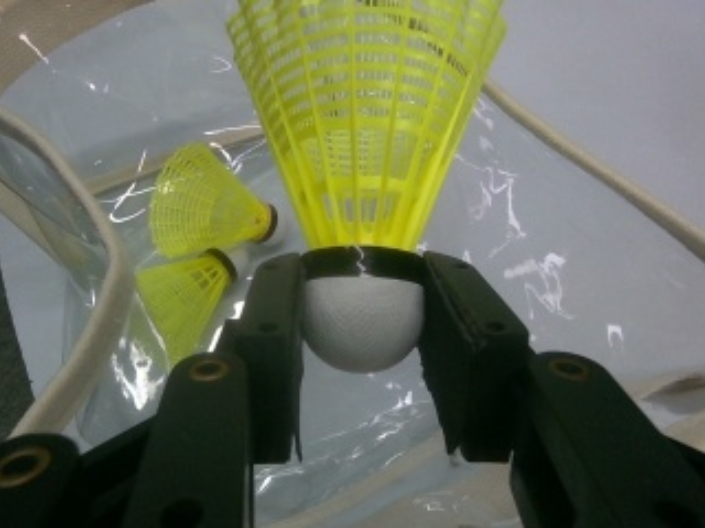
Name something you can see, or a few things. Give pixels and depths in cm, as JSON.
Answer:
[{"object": "yellow shuttlecock", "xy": [366, 122], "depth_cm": 9.8}]

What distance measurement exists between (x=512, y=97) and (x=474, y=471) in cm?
29.3

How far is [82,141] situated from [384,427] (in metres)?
0.28

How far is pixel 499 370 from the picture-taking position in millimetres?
77

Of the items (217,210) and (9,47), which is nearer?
(9,47)

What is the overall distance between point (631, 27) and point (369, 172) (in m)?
0.50

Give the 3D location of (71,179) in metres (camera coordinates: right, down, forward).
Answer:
(-0.073, -0.022, 0.119)

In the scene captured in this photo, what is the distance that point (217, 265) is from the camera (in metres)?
0.28

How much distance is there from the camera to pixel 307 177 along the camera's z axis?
103mm

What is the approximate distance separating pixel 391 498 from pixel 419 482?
20 millimetres

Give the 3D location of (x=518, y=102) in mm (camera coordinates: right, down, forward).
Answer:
(138, -136, 411)

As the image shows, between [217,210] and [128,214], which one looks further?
[128,214]

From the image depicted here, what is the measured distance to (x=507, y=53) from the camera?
1.405 ft

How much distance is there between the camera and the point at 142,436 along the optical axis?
0.07 metres

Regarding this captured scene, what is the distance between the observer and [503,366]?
77mm

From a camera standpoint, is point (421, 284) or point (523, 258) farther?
point (523, 258)

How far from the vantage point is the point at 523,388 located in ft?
0.25

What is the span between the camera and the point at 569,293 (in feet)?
1.19
